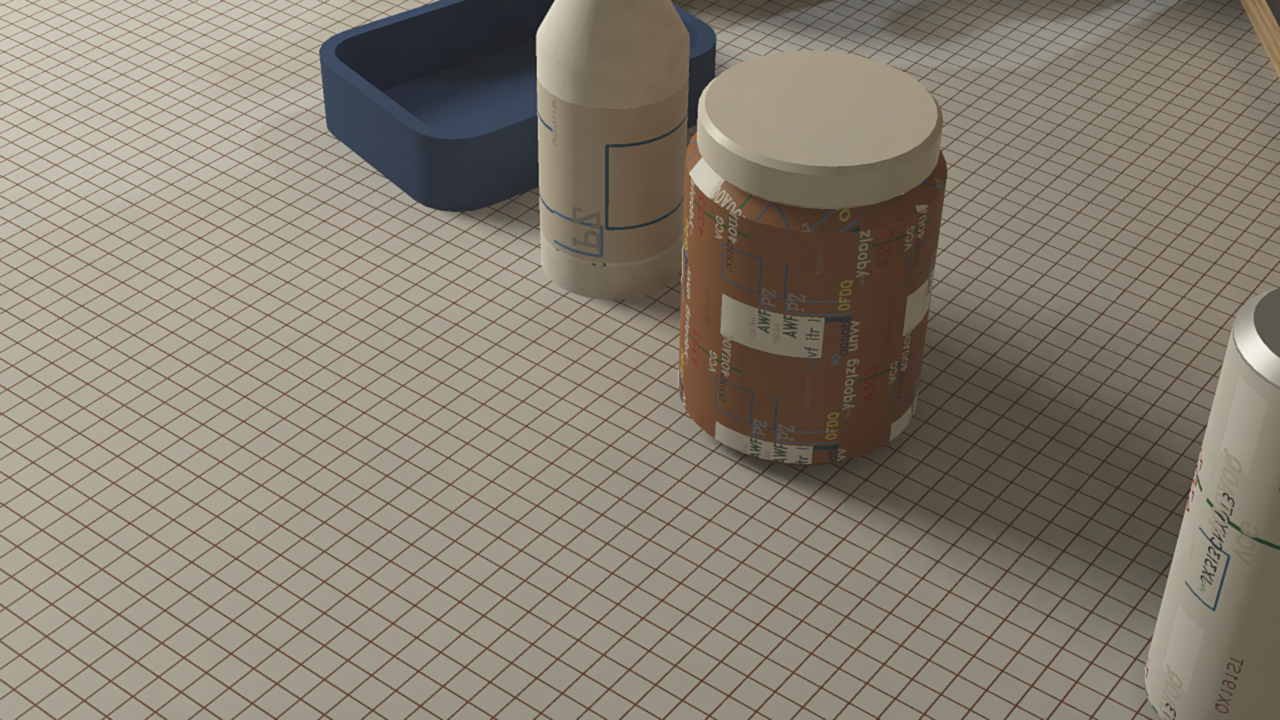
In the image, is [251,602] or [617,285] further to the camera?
[617,285]

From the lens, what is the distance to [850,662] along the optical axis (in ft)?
1.810

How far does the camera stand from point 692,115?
796mm

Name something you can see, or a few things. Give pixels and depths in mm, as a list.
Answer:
- jar (809, 255): 564 mm

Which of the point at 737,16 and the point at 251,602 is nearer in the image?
the point at 251,602

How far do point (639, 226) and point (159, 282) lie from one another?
183 mm

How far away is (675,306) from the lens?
2.277 feet

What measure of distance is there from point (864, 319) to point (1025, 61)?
12.36 inches

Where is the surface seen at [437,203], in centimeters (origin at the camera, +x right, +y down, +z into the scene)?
(-8.1, -6.2, 74.2)

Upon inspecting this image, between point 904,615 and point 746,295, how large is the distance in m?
0.110

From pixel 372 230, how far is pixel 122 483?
0.541 feet

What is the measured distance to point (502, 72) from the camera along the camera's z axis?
829mm

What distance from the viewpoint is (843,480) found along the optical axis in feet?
2.024

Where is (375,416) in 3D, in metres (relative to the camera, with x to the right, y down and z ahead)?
(-0.091, 0.019, 0.640)

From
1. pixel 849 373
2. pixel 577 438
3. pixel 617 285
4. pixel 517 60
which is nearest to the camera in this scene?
pixel 849 373

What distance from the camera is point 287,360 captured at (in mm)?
664

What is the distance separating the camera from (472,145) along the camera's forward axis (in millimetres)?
726

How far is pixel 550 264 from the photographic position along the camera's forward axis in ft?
2.304
